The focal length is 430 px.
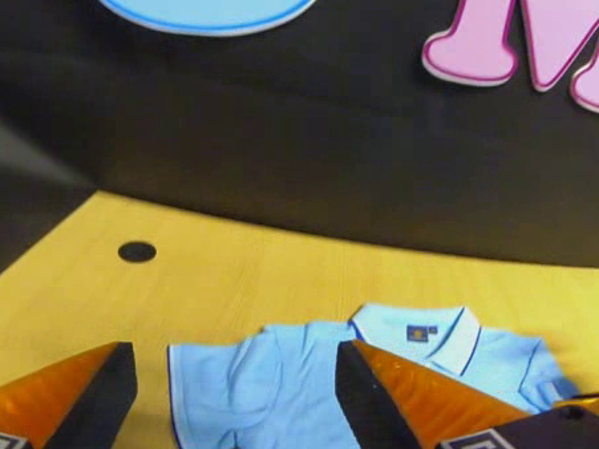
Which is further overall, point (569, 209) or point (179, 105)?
point (569, 209)

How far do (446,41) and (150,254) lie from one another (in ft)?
1.558

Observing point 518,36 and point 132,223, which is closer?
point 518,36

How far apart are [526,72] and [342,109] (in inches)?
8.98

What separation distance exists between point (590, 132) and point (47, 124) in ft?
2.466

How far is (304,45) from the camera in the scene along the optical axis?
1.355ft

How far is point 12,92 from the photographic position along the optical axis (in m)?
0.465

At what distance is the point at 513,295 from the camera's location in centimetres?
58.1

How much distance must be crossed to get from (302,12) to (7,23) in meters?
0.382

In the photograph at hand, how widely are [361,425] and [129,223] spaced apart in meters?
0.556

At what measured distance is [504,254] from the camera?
634 mm

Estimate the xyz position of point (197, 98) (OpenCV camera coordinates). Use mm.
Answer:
(-120, -168, 472)

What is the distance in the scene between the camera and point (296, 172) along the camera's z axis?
54.7 centimetres

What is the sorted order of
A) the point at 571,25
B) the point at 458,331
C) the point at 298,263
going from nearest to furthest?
1. the point at 571,25
2. the point at 458,331
3. the point at 298,263

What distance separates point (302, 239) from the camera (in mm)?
642

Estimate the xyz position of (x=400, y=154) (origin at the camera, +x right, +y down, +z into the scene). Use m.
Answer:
(0.127, -0.095, 0.513)

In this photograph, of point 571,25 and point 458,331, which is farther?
point 458,331

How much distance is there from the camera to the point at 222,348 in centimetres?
43.9

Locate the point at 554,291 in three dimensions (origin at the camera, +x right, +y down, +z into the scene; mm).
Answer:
(413, 139, 595)

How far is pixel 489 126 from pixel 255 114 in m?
0.288

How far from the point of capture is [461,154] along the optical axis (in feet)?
1.657

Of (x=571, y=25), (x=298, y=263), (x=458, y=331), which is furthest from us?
(x=298, y=263)

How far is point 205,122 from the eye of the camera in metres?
0.499
